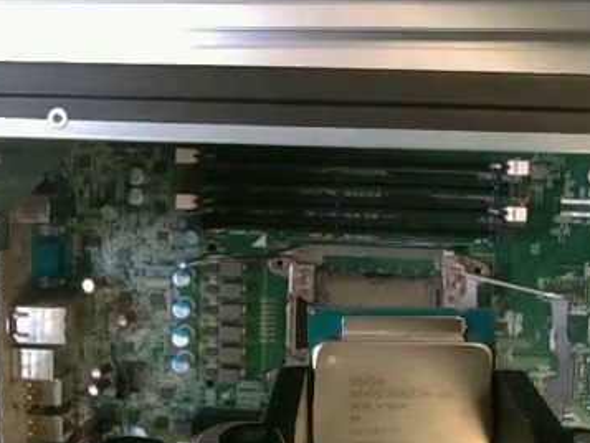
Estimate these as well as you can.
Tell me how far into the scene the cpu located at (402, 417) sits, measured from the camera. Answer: 13.9 cm
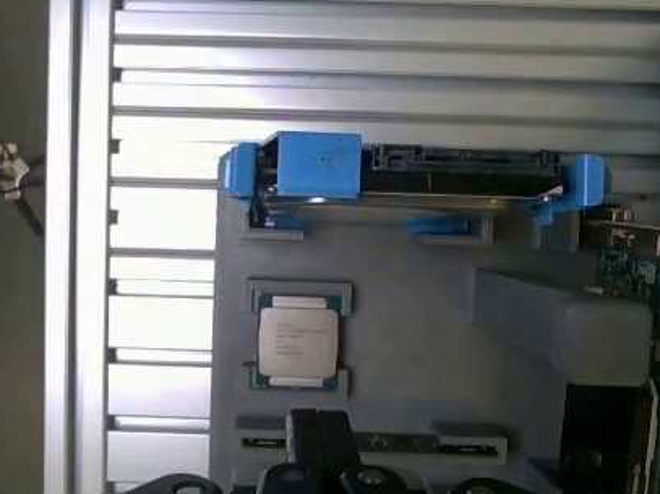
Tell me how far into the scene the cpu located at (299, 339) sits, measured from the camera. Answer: 34.2 cm
